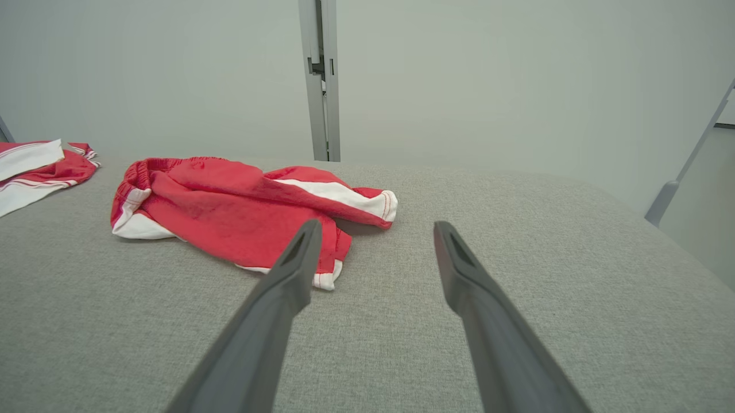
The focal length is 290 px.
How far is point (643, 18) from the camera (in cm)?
57.3
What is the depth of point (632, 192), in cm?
77.8
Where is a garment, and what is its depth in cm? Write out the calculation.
Location: (208, 201)
Opposite edges: (239, 265), (263, 173)
Size in pixels = √((263 − 239)² + (265 − 173)²) = 95 px
Physical size ≈ 8.2 cm
Depth = focal length × physical size ÷ size in pixels = 290 × 8.2 ÷ 95 = 25.0 cm
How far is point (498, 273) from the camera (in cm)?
25.9
